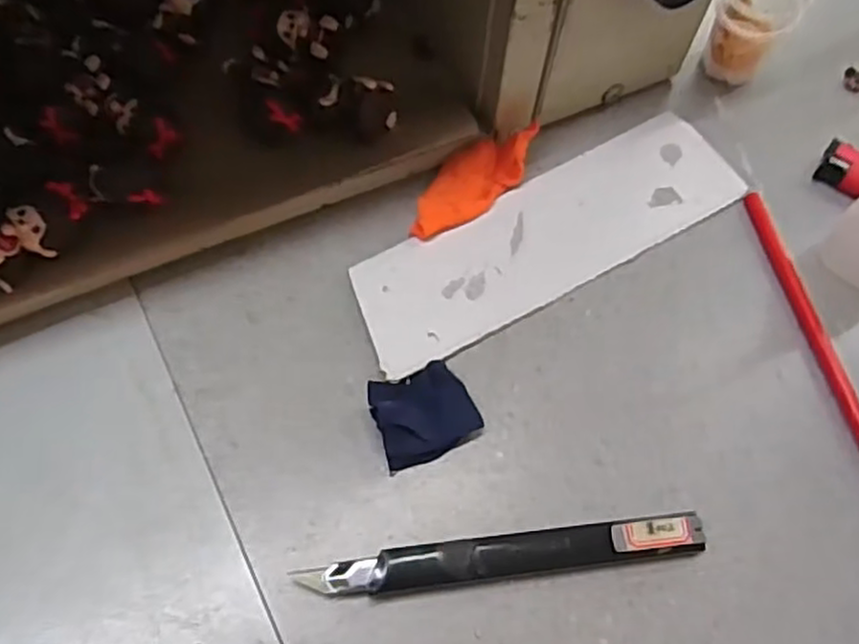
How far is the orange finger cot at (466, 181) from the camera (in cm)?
31.4
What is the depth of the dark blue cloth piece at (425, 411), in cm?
27.6
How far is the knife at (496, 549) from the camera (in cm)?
25.9
